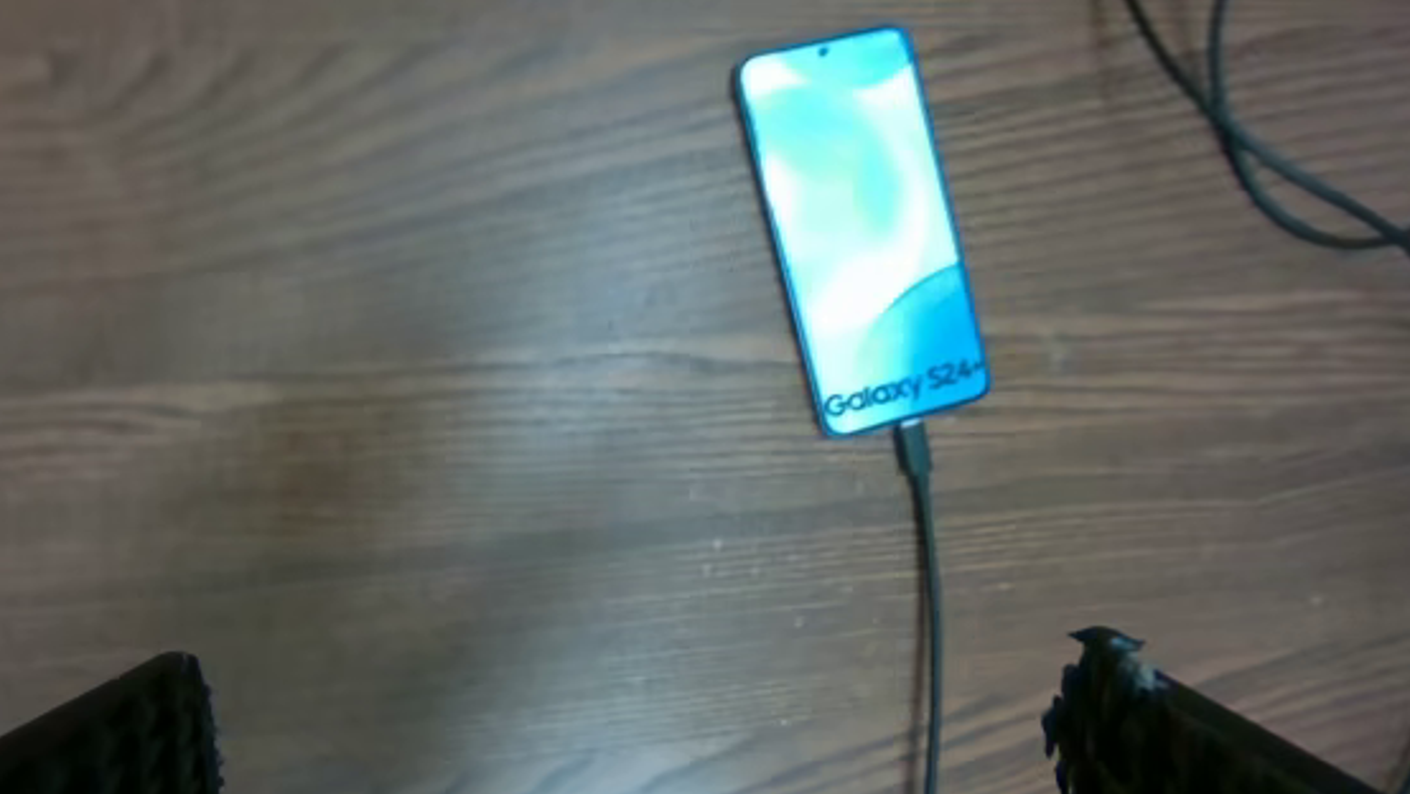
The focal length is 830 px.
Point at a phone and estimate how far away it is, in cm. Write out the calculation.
Position in the image: (830, 95)
Endpoints: (817, 42), (908, 418)
Apparent size = sqrt((908 - 817)**2 + (418 - 42)**2) = 387 px
True size ~ 15.6 cm
Distance = focal length * true size / apparent size = 830 * 15.6 / 387 = 33.5 cm
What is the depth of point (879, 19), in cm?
34.3
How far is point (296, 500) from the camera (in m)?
0.313
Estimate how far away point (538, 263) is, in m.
0.324
